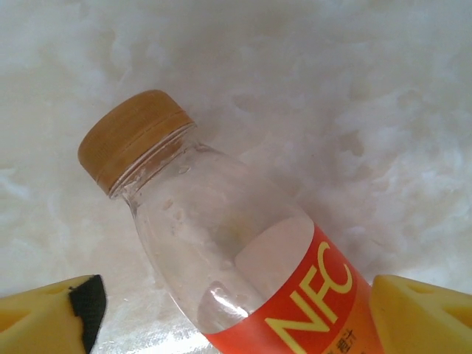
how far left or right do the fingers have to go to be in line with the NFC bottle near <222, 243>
From here, 0.5 centimetres left.

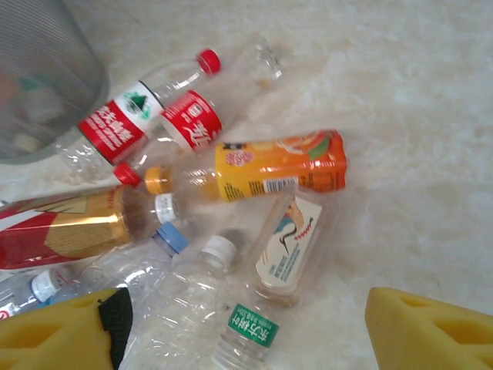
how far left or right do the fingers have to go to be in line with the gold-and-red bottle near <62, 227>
From here, 17.2 centimetres left.

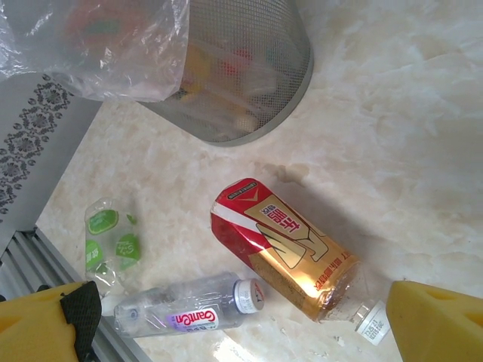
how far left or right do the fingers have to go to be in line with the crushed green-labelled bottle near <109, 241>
From here, 17.9 centimetres left.

